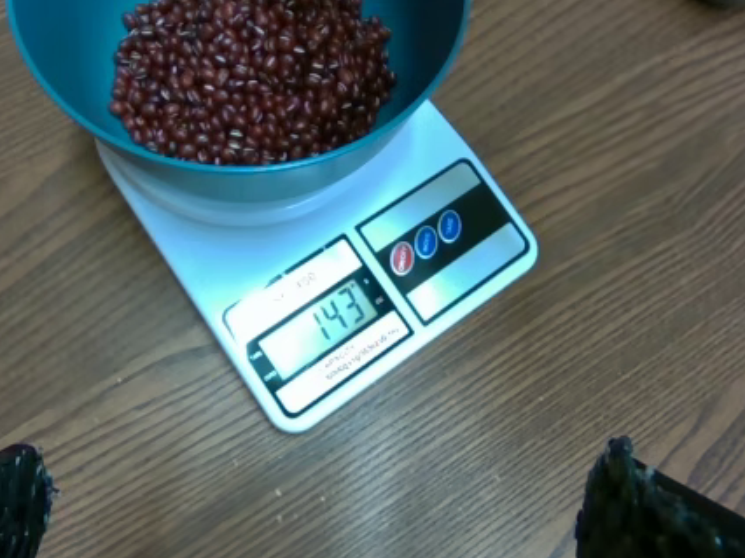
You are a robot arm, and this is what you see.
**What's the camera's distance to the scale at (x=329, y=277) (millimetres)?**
257

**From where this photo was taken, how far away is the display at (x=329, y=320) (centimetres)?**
25.3

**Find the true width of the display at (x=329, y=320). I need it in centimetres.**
2.1

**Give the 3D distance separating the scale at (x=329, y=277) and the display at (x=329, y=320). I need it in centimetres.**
2.0

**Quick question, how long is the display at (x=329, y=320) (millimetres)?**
51

